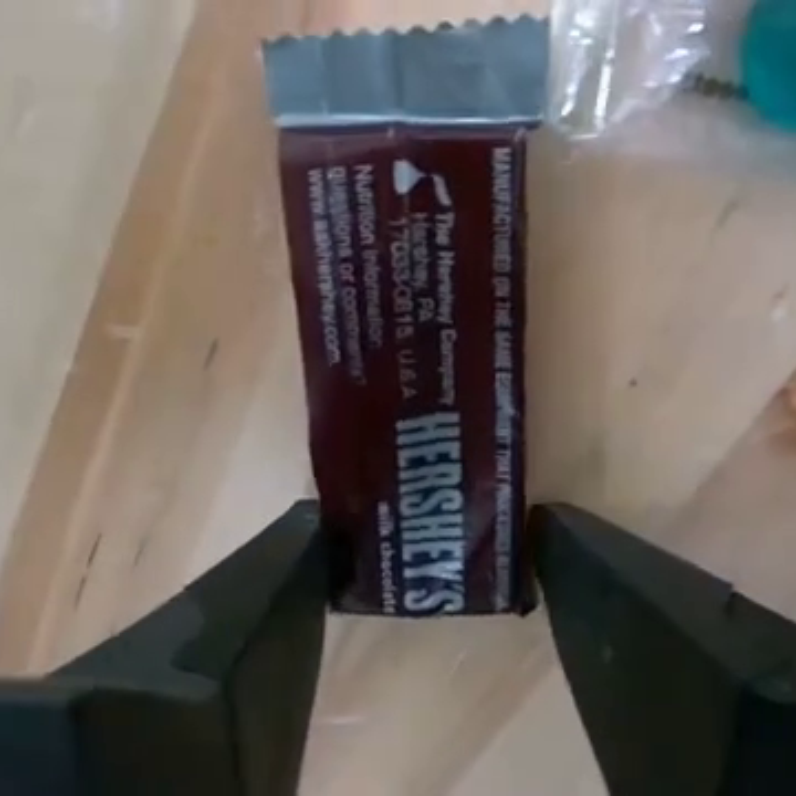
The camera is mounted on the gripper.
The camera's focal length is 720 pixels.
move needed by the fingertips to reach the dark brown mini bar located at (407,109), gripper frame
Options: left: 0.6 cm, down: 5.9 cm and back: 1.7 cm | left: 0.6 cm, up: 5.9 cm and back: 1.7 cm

left: 0.6 cm, up: 5.9 cm and back: 1.7 cm

